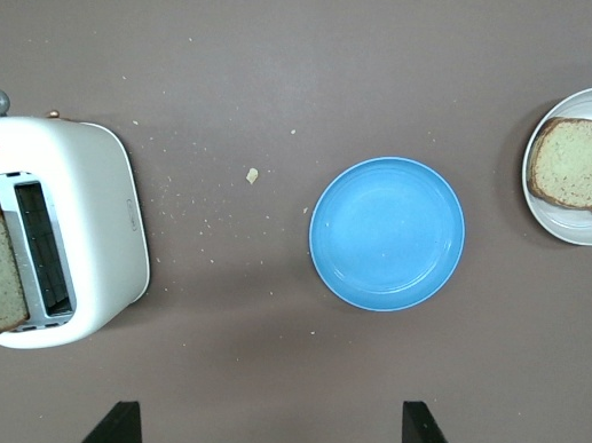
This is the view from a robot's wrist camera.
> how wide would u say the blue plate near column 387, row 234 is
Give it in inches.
7.8 in.
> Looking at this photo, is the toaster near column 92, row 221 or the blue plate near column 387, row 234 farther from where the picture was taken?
The blue plate.
